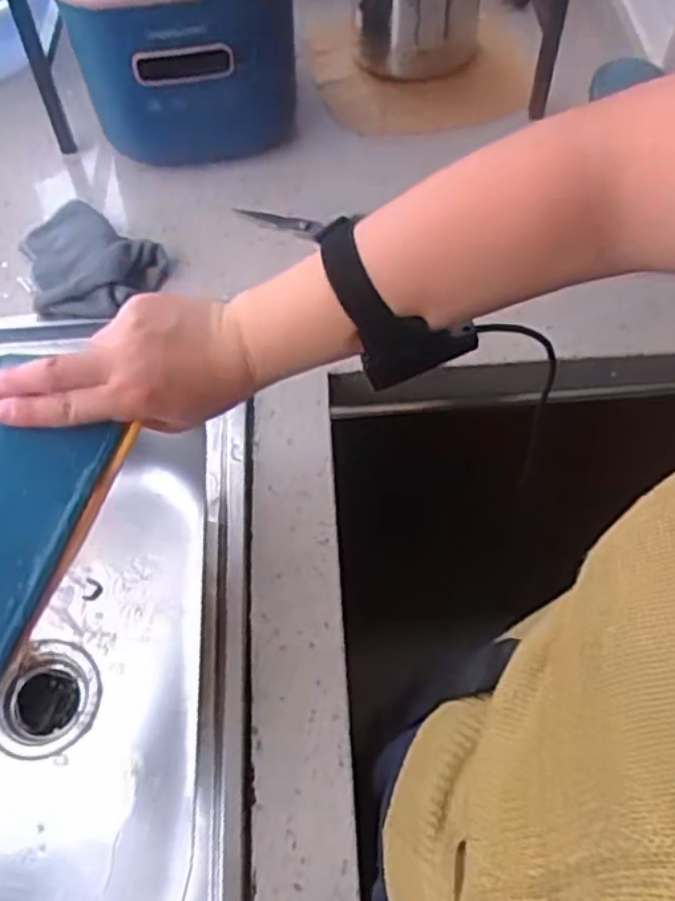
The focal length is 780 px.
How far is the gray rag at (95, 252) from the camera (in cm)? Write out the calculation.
Endpoints: (26, 259), (171, 259)
Actual span: about 13.8 cm
Apparent span = 171 - 26 = 145 px
Depth = focal length * actual span / apparent span = 780 * 13.8 / 145 = 74.2 cm
